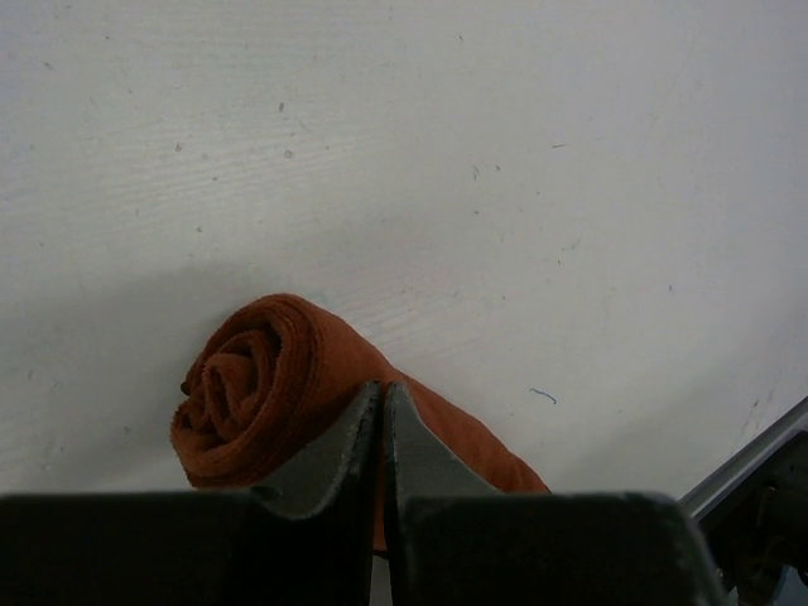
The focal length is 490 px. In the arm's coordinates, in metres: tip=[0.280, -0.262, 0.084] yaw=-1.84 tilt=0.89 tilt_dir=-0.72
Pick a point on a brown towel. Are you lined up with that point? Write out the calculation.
Brown towel: at (282, 369)
Where the gripper would land if lowered straight down: (307, 352)
Offset right in the picture ~ -0.032 m
Offset up in the picture ~ 0.009 m (as if seen from straight overhead; perspective puts the point's pixel below the landing spot)
Picture right, in the arm's axes = (cos(yaw), sin(yaw)) = (cos(-1.84), sin(-1.84)) = (-0.266, -0.964)
Picture up, in the arm's axes = (-sin(yaw), cos(yaw)) = (0.964, -0.266)
Move = offset right * picture right + offset up * picture up = -0.032 * (-0.266, -0.964) + 0.009 * (0.964, -0.266) = (0.017, 0.028) m
Target = tip + move = (0.280, -0.262) + (0.017, 0.028) = (0.297, -0.234) m
Distance to move = sqrt(0.017**2 + 0.028**2) = 0.033 m
Lined up (within 0.02 m)? 0.033 >= 0.02, so no
